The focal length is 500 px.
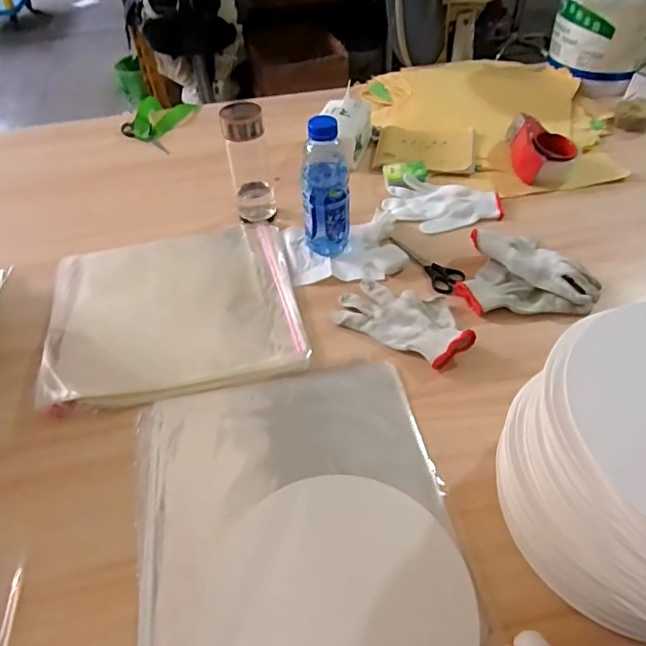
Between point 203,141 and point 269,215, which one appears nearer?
point 269,215

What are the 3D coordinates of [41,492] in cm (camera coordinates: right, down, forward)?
(-30.5, 18.3, 53.9)

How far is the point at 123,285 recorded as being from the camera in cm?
74.4

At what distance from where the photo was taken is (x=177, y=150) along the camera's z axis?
1032 millimetres

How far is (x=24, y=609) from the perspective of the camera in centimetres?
45.8

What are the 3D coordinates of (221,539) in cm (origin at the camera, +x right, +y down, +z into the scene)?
(-10.1, 21.6, 49.6)

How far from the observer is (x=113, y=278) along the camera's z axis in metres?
0.76

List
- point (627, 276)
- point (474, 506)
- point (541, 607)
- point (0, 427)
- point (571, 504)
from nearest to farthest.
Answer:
1. point (571, 504)
2. point (541, 607)
3. point (474, 506)
4. point (0, 427)
5. point (627, 276)

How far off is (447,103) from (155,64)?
5.657ft

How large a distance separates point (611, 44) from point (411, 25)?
457 millimetres

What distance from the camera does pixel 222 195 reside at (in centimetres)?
95.0

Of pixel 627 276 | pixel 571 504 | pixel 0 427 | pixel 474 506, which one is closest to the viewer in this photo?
pixel 571 504

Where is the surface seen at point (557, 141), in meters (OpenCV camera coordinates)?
(0.415, -0.320, 0.879)

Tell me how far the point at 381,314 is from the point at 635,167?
63.4 cm

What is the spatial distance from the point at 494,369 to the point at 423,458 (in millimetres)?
152

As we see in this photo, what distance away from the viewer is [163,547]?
1.603ft

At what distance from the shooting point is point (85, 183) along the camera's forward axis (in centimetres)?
95.5

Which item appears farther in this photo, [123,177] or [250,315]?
[123,177]

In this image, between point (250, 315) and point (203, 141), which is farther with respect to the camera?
point (203, 141)

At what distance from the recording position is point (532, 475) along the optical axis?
422 millimetres

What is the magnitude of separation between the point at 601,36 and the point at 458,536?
108.4 cm

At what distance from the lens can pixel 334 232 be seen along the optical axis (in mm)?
752

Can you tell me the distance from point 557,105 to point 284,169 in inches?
23.62
